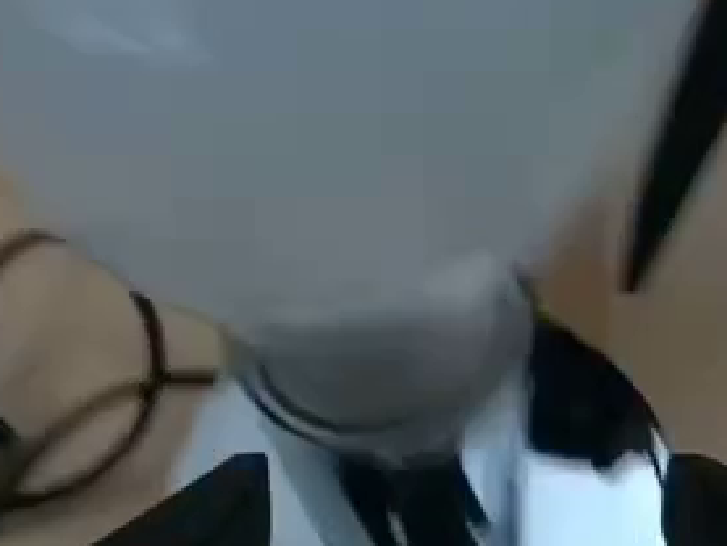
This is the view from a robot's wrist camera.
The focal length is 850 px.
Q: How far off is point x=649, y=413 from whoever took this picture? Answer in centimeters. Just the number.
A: 18.2
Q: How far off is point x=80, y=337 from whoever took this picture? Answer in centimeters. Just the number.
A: 22.4
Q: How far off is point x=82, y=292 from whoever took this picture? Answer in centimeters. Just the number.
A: 23.3
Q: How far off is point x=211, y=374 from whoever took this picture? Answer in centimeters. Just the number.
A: 21.1
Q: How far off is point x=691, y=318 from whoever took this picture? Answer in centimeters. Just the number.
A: 19.7
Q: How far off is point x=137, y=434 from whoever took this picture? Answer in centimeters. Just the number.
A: 20.3
